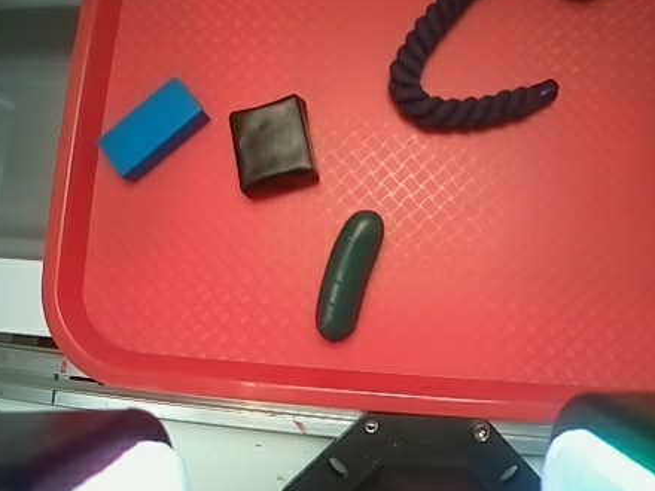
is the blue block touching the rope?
No, they're well apart.
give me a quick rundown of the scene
A red textured tray holds a few separate items: a blue rectangular block, a dark squarish block, a dark green sausage-shaped piece and a thick dark twisted rope. Parts of the gripper show along the bottom edge.
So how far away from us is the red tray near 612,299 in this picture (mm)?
Maybe 274 millimetres.
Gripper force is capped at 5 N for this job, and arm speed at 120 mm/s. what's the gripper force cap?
5 N
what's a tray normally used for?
Holding or carrying items
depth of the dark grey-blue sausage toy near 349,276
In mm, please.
Roughly 267 millimetres.
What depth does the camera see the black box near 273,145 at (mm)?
About 285 millimetres from the camera.
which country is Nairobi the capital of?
Kenya
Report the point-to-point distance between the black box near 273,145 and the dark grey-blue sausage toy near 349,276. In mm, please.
Estimated: 87 millimetres.
